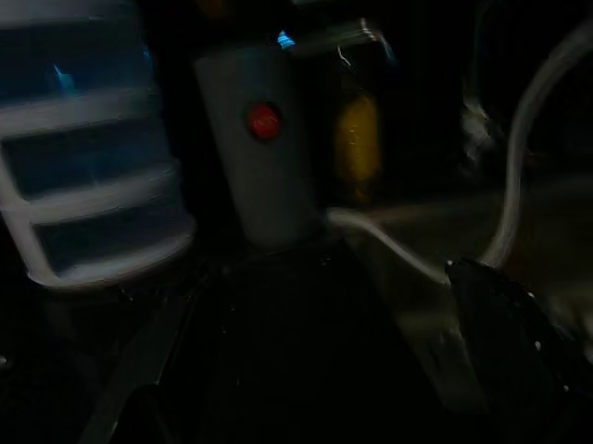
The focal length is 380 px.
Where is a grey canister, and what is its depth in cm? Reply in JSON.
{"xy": [264, 148], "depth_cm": 44.4}
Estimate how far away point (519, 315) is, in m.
0.075
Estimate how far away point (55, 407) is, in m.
0.280
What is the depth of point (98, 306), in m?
0.418
